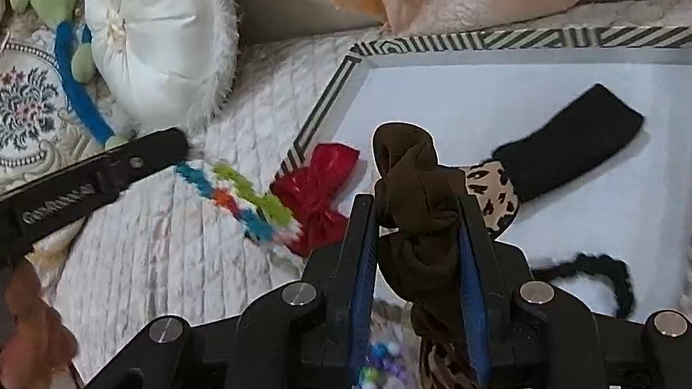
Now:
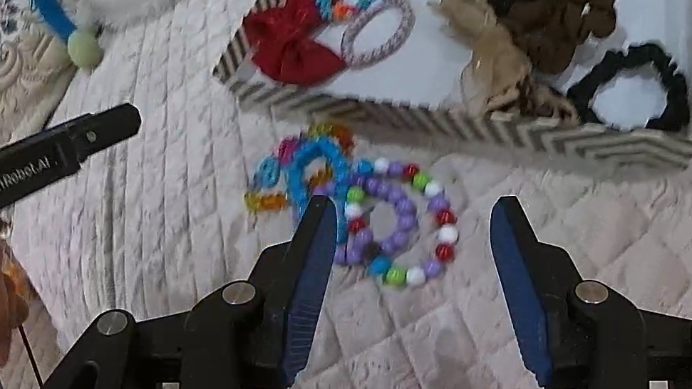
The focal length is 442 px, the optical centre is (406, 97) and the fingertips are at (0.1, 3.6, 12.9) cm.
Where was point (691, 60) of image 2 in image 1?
[681, 267]
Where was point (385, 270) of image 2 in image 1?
out of view
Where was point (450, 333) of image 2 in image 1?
out of view
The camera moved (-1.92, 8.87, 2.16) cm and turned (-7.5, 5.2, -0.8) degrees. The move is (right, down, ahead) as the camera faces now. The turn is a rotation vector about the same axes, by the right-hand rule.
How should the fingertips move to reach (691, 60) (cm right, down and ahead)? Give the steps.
Same point in image 1: (681, 267)
Lens distortion: too large to triangulate
Depth ~ 19.9 cm
Right of the camera ~ 15.2 cm
Down from the camera ~ -2.0 cm
Offset = (right, down, depth) - fingertips = (15.2, -2.0, 19.9) - (0.1, 3.6, 12.9) = (15.1, -5.6, 7.0) cm
Is that point where the fingertips would close? no
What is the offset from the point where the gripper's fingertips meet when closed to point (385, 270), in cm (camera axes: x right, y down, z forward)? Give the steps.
Same point in image 1: out of view, so can't triangulate
Depth ~ 20.6 cm
Right of the camera ~ -1.0 cm
Down from the camera ~ 8.5 cm
Offset = (right, down, depth) - fingertips = (-1.0, 8.5, 20.6) - (0.1, 3.6, 12.9) = (-1.1, 4.9, 7.7) cm
Is that point where the fingertips would close? no
